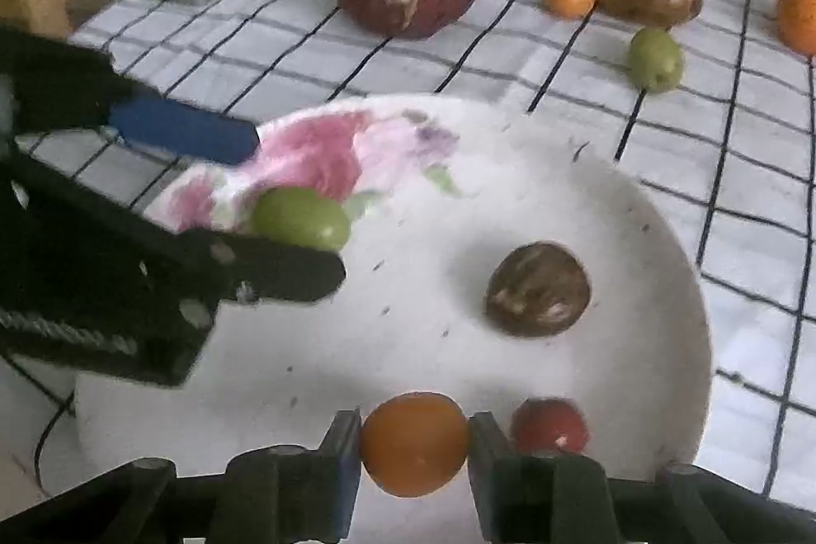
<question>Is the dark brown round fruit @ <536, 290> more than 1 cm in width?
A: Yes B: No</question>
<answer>A</answer>
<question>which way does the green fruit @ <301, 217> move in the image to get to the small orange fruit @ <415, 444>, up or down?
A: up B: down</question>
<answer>B</answer>
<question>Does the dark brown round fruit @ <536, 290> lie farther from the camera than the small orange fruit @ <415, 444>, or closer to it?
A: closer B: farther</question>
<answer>B</answer>
